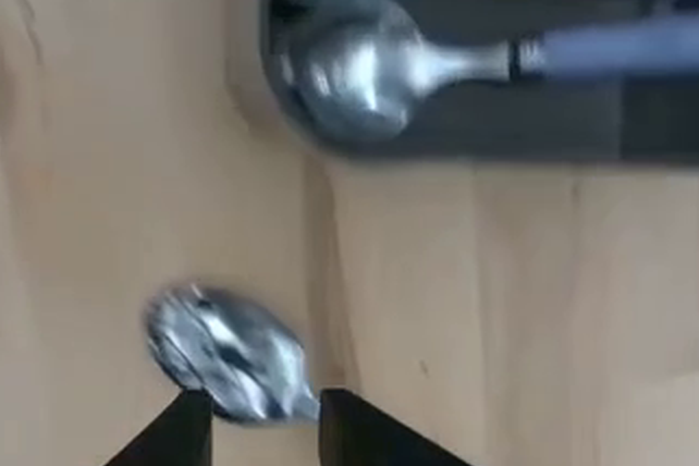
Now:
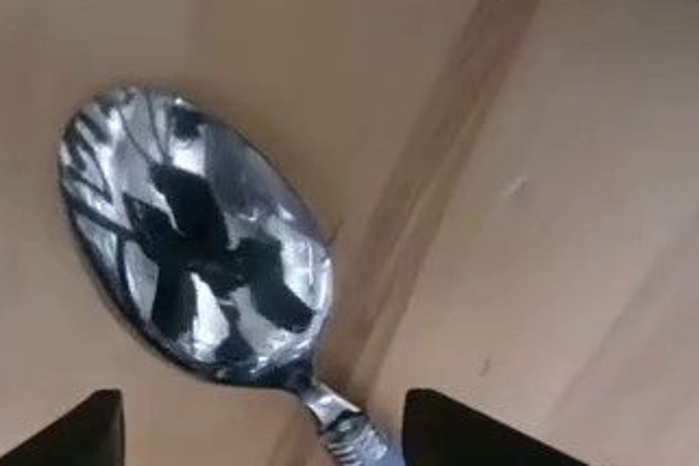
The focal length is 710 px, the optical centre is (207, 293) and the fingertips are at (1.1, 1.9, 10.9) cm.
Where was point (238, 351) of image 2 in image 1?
[275, 408]
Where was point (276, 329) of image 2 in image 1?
[287, 389]
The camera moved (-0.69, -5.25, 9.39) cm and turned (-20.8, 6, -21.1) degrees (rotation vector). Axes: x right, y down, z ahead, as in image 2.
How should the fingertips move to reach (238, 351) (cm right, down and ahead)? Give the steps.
In image 1: (275, 408)
Lens distortion: small
Corrected for the turn = (275, 408) rotated by (20.8, -6, 21.1) degrees = (203, 156)
Shift in y = 156 - 351 = -195 px
Pixels from centre = 156 - 293 = -137 px
Depth = (focal length · move down - pixels from centre · move ahead) / shift = (710 · (-5.25) - (-137) · 9.39) / (-195) = (-3727.5 - (-1286.43)) / (-195) = -2441.07 / (-195) = 12.5 cm
Right of the camera = (x - centre x) · depth / focal length = (238 - 207) · 12.5 / 710 = 0.5 cm
Down from the camera = (y - centre y) · depth / focal length = (351 - 293) · 12.5 / 710 = 1.0 cm
From the fingertips = (right, down, depth) - fingertips = (0.5, 1.0, 12.5) - (1.1, 1.9, 10.9) = (-0.6, -0.9, 1.6) cm
Is that point where the fingertips would close? no
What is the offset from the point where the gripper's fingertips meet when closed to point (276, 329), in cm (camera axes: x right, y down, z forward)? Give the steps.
In image 1: (287, 389)
Lens distortion: small
Corrected for the turn = (287, 389) rotated by (20.8, -6, 21.1) degrees = (221, 143)
Shift in y = 143 - 329 = -186 px
Pixels from centre = 143 - 293 = -150 px
Depth = (focal length · move down - pixels from centre · move ahead) / shift = (710 · (-5.25) - (-150) · 9.39) / (-186) = (-3727.5 - (-1408.5)) / (-186) = -2319 / (-186) = 12.5 cm
Right of the camera = (x - centre x) · depth / focal length = (276 - 207) · 12.5 / 710 = 1.2 cm
Down from the camera = (y - centre y) · depth / focal length = (329 - 293) · 12.5 / 710 = 0.6 cm
From the fingertips = (right, down, depth) - fingertips = (1.2, 0.6, 12.5) - (1.1, 1.9, 10.9) = (0.1, -1.3, 1.6) cm
Is that point where the fingertips would close? no
